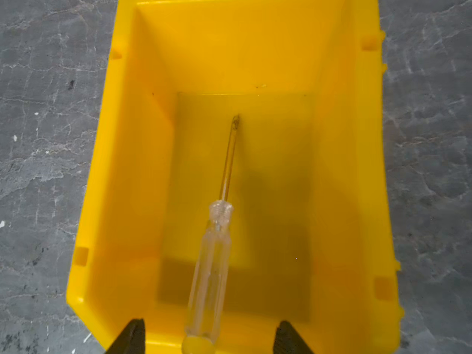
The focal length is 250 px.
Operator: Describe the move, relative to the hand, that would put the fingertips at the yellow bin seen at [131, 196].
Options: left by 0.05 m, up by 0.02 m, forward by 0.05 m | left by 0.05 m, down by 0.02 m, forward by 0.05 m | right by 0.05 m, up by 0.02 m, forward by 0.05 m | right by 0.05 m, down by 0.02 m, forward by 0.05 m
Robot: left by 0.05 m, up by 0.02 m, forward by 0.05 m
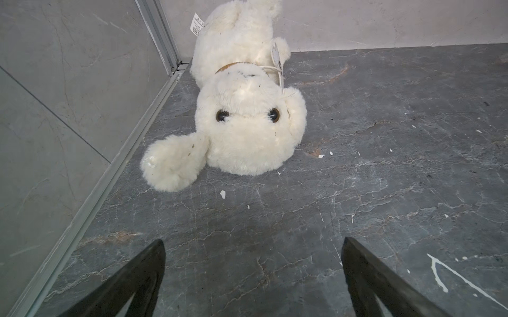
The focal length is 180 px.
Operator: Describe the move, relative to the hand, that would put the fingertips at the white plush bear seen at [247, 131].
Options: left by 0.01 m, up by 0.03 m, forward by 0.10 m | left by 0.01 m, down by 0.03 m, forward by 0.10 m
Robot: left by 0.01 m, up by 0.03 m, forward by 0.10 m
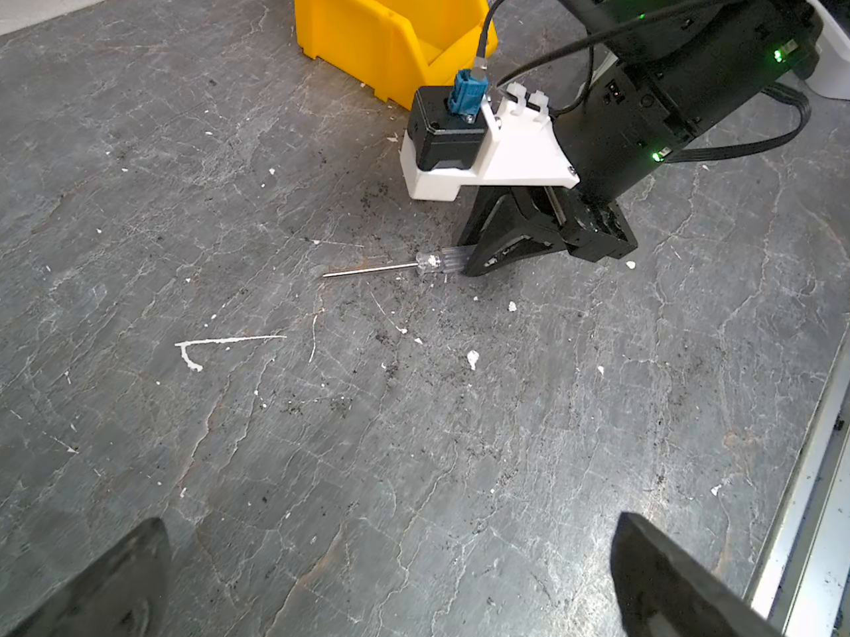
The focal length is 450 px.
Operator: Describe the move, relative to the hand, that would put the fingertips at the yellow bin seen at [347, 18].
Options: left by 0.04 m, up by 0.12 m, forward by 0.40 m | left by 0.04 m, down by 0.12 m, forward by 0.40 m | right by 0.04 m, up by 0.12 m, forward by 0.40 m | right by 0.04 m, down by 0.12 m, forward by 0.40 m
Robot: left by 0.04 m, up by 0.12 m, forward by 0.40 m
